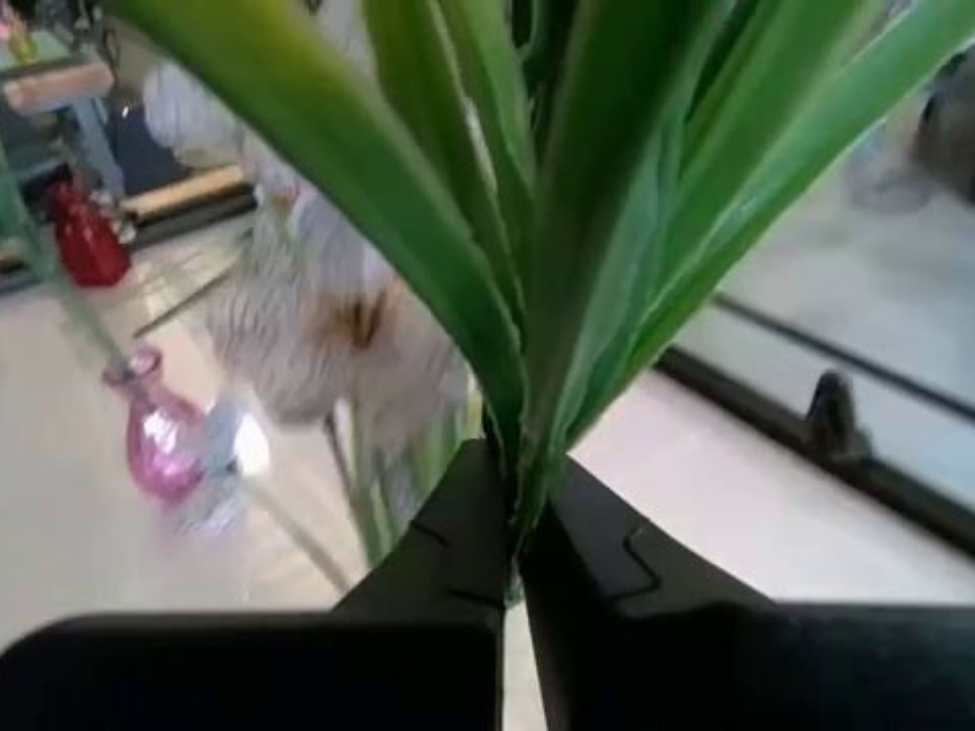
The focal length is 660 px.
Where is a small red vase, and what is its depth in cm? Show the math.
Location: (94, 254)
Endpoints: (54, 187), (111, 285)
Size in pixels = √((111 − 54)² + (285 − 187)²) = 113 px
Real size ≈ 12.2 cm
Depth = focal length × real size / size in pixels = 660 × 12.2 / 113 = 71.3 cm
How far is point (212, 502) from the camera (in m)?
0.456
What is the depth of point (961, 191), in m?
2.339
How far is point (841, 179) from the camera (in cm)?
252.6
